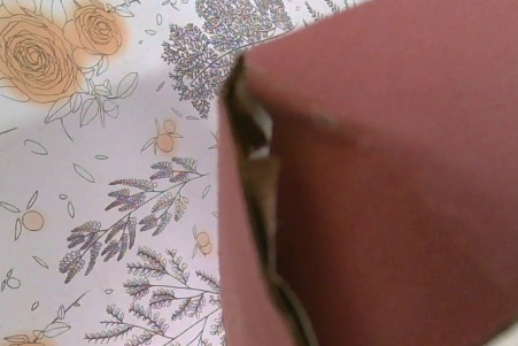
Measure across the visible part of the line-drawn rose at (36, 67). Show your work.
Real size: about 4.2 cm
Opposite edges: (22, 14), (46, 103)
Size in the image = sqrt((46 - 22)^2 + (103 - 14)^2) = 92 px
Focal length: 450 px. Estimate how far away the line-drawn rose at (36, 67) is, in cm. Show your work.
Distance from the camera = focal length * real size / size in the image = 450 * 4.2 / 92 = 20.5 cm
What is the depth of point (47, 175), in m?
0.205
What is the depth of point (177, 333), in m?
0.248
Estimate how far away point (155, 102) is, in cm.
25.6
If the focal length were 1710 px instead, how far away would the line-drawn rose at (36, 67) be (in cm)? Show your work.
Distance from the camera = focal length * real size / size in the image = 1710 * 4.2 / 92 = 78.1 cm
